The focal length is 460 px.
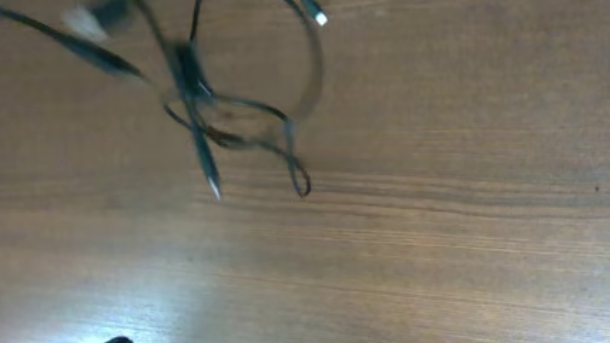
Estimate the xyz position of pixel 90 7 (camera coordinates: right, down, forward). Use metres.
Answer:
(-0.231, -0.176, 0.512)

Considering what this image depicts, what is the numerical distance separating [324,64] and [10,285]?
471 millimetres

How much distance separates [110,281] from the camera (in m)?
0.511

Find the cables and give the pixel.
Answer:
(215,76)

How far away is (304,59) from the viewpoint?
1.389 feet

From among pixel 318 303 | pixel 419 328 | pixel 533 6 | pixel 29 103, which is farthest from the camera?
pixel 29 103

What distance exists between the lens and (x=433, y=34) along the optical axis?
382 mm

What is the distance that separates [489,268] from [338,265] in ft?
0.422

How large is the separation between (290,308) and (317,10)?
0.274 meters

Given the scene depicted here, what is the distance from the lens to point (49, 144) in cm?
53.8

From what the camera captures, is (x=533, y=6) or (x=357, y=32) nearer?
(x=533, y=6)

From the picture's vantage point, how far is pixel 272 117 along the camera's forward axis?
0.436 metres

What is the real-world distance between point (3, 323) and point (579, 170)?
2.155ft

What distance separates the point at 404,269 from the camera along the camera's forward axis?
15.49 inches

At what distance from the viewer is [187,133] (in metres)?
0.469

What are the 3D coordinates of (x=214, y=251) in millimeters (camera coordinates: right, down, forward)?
(-90, 80, 461)

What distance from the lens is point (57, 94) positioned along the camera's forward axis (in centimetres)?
53.2

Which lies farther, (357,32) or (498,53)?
(357,32)
